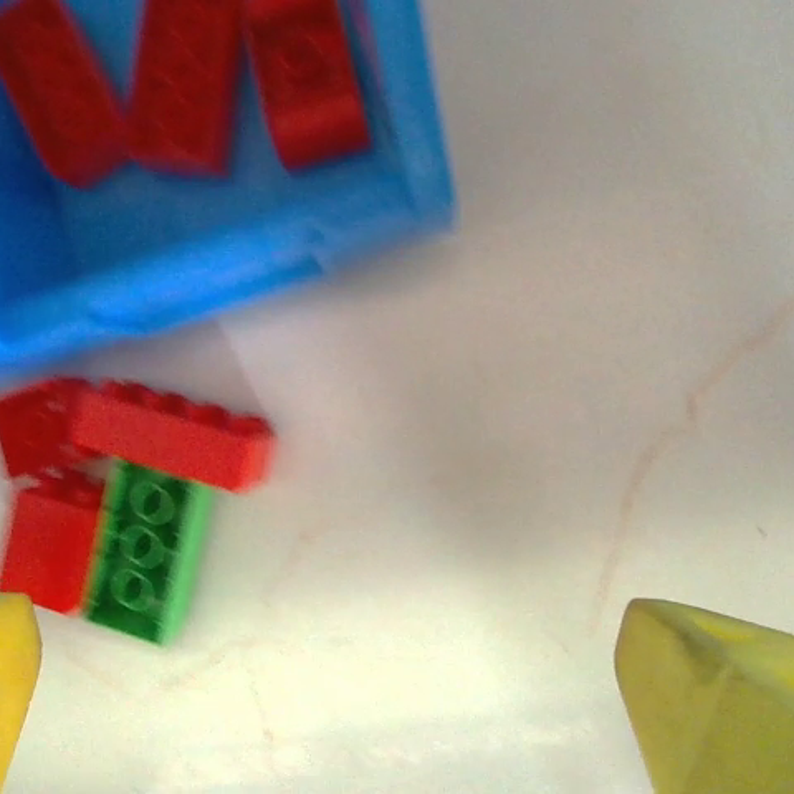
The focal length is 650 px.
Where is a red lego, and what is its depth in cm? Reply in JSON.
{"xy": [296, 37], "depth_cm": 21.7}
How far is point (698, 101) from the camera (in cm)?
21.5
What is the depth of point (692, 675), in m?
0.077
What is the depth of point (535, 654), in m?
0.224
